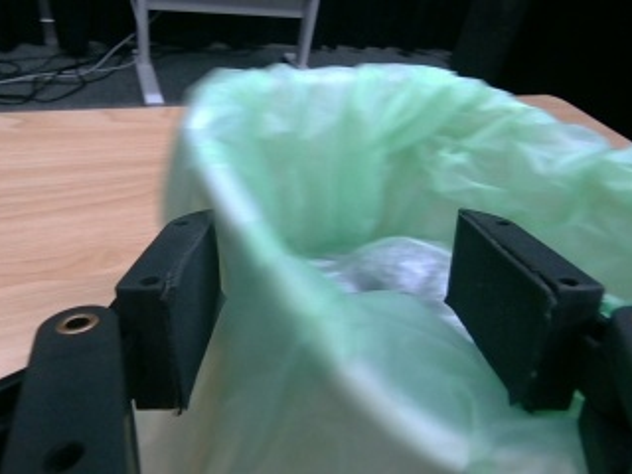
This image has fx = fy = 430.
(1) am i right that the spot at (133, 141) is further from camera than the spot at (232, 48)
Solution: No
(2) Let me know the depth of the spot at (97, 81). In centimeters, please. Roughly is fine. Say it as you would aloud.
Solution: One hundred seventy centimetres
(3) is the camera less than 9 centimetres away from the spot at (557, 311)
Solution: Yes
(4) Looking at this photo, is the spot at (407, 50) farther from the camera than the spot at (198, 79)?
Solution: Yes
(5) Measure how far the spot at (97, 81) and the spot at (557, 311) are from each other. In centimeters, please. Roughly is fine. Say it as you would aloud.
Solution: One hundred ninety-eight centimetres
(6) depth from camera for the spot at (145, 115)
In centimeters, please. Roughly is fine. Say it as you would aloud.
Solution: Thirty-nine centimetres
